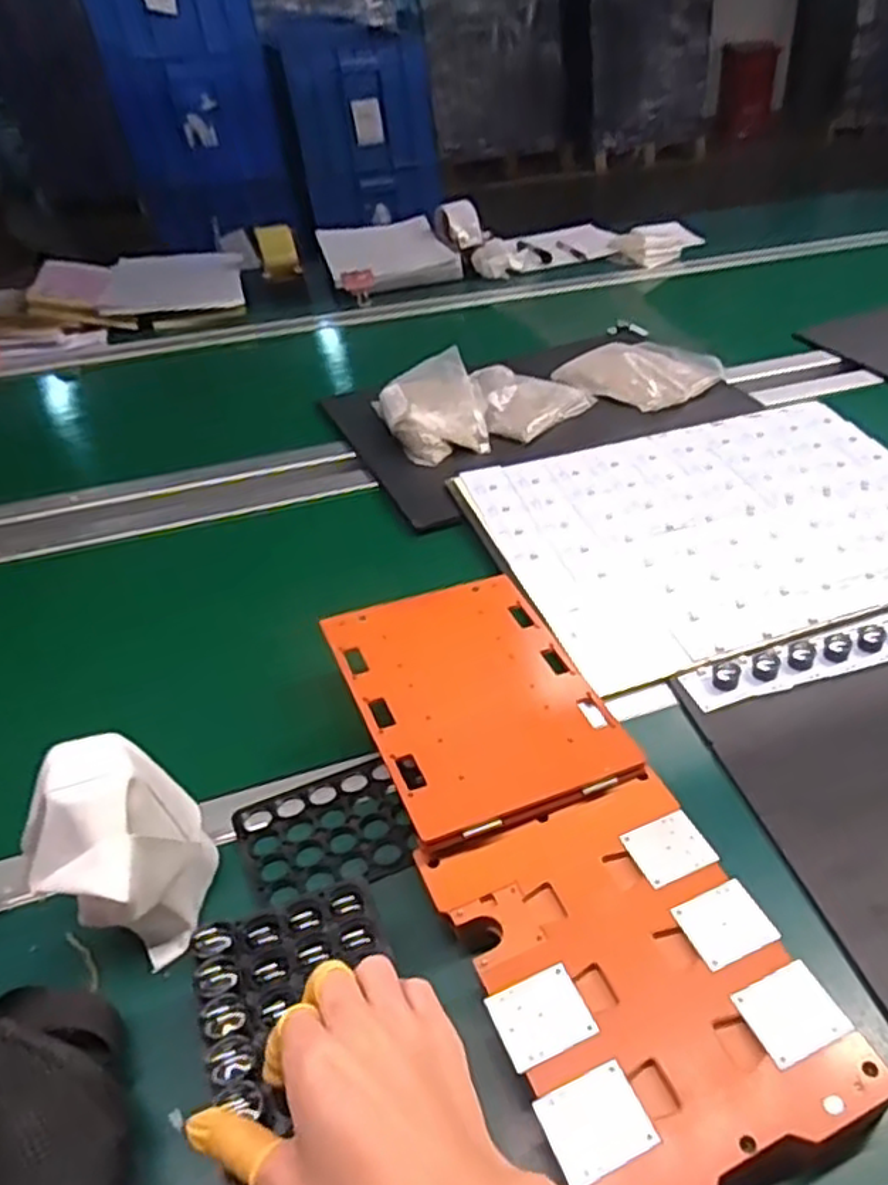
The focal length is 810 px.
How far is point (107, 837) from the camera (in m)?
0.43
